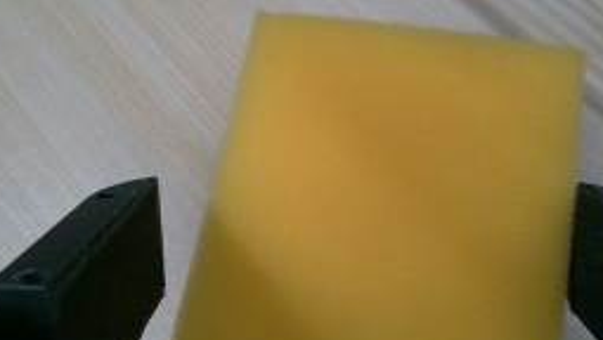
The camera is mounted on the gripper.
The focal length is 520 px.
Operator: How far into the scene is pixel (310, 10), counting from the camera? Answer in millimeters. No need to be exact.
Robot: 147 millimetres.
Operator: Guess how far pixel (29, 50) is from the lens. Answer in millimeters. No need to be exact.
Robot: 156 millimetres.
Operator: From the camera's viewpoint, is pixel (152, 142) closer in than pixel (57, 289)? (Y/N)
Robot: N.
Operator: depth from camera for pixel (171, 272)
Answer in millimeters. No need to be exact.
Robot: 132 millimetres.
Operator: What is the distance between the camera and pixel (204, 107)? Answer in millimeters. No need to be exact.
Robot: 143 millimetres.
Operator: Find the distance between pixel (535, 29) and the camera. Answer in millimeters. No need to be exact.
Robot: 136 millimetres.
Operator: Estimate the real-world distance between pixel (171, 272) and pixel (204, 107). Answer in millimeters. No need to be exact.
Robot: 45 millimetres.
